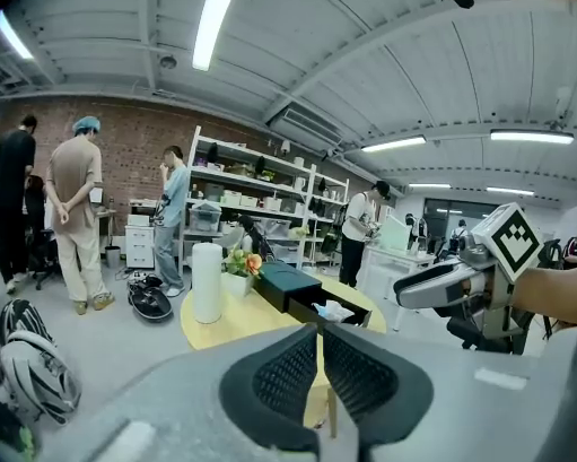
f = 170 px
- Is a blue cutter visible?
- Nope.
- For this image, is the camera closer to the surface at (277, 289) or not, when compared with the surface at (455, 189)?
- Yep.
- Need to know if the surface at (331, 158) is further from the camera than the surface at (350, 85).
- Yep.
